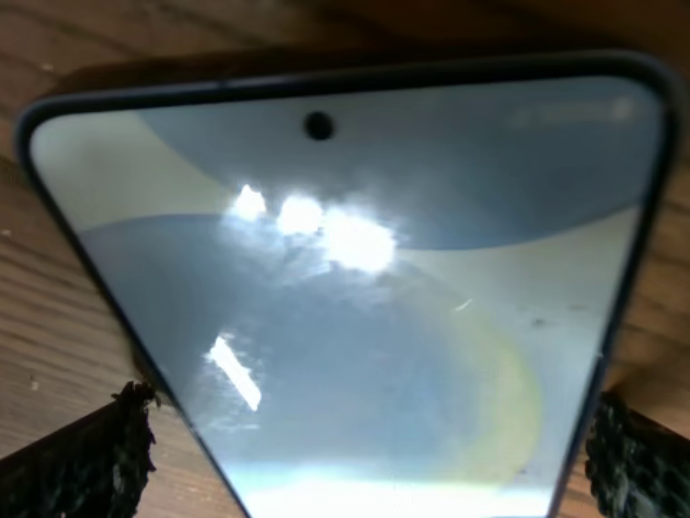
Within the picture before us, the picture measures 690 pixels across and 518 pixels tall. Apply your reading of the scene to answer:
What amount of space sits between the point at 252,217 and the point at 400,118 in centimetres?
2.3

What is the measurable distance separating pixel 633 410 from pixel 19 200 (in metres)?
0.109

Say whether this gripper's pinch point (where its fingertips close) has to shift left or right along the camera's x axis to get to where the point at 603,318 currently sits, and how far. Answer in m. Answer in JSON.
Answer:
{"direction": "right", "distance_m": 0.032}

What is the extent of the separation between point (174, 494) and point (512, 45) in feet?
0.456

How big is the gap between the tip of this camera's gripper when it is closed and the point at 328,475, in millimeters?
17

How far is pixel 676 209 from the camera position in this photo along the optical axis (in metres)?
0.061

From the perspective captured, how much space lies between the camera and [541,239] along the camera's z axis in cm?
5.9

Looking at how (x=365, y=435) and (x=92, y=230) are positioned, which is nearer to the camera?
(x=92, y=230)

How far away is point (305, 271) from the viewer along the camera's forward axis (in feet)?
0.219

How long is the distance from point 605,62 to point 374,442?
0.075 m

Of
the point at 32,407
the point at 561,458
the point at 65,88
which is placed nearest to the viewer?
the point at 65,88

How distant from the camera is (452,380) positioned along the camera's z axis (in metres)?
0.077

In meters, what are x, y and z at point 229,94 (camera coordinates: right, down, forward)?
(-0.013, -0.019, 0.054)

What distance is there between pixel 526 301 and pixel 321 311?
3.0 cm

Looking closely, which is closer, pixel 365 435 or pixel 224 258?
pixel 224 258

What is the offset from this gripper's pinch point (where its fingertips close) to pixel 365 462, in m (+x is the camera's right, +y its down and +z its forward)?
(-0.001, 0.008, 0.001)

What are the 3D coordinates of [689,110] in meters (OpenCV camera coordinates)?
(0.041, -0.018, 0.053)

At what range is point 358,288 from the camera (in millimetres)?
68

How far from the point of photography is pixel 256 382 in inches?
3.31

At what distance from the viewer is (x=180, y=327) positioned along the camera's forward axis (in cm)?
7.8

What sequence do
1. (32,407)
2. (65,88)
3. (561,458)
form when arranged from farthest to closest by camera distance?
(32,407), (561,458), (65,88)

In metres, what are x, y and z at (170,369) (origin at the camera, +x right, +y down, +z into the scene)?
(-0.031, 0.020, 0.085)

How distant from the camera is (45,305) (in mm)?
87

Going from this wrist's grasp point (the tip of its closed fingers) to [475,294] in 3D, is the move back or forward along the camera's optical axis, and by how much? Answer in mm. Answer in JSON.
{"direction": "back", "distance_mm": 30}

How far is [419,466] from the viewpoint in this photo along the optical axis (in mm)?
95

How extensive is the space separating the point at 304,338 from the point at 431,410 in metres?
0.028

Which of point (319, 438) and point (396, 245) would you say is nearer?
point (396, 245)
